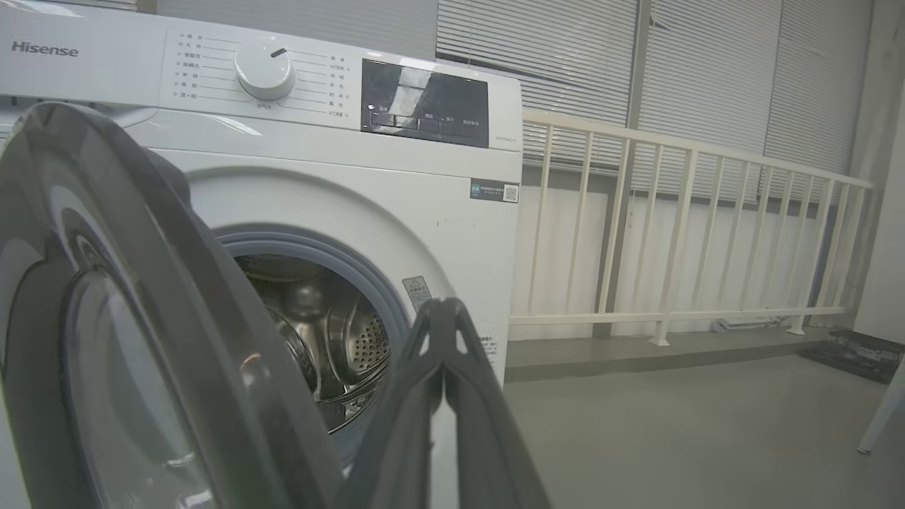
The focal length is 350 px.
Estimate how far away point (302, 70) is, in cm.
34.8
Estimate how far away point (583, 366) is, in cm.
136.3
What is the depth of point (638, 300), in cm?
149.0
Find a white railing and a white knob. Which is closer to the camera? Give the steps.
White railing: pixel (834, 191), depth ≈ 156.1 cm
White knob: pixel (265, 69), depth ≈ 32.3 cm
Compare the depths: 32.3 < 156.1
Answer: white knob
